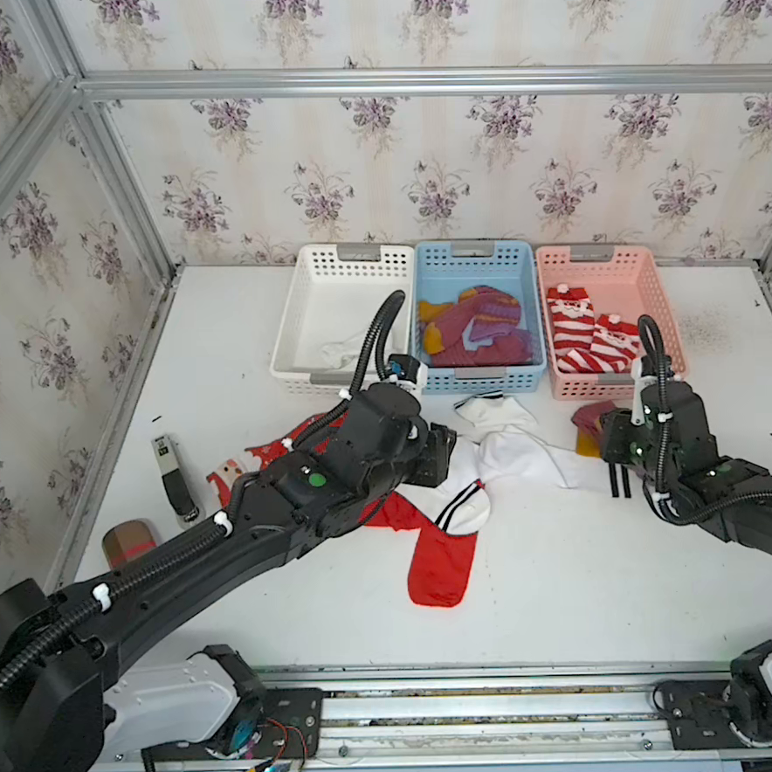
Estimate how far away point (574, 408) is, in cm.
100.4
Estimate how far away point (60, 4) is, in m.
0.876
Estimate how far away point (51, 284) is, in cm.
92.9
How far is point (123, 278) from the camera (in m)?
1.126
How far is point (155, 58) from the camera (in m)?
0.947
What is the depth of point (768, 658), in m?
0.643
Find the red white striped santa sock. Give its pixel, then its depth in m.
(573, 306), 1.130 m
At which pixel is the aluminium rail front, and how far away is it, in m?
(382, 721), 0.751 m
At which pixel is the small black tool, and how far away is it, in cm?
(165, 454), 92.1 cm
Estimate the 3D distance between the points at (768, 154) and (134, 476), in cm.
114.0
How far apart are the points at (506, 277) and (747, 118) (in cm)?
47.8
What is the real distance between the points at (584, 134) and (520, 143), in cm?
10.8
